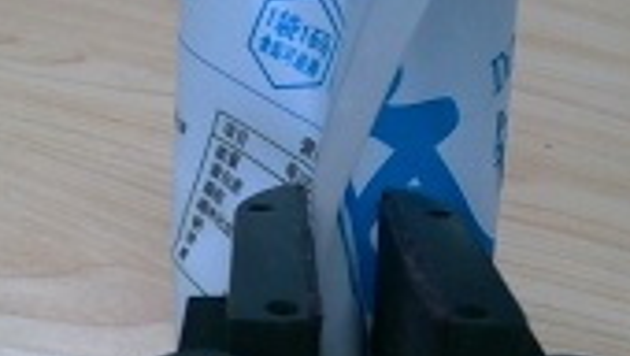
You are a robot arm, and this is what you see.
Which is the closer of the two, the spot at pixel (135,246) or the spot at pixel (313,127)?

the spot at pixel (313,127)

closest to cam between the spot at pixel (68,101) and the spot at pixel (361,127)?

the spot at pixel (361,127)

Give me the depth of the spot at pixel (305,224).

9.7 cm

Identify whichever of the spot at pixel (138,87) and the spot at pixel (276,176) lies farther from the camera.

the spot at pixel (138,87)

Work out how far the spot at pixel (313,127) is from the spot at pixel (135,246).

14.3 cm

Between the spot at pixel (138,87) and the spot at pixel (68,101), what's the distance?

2.8 cm

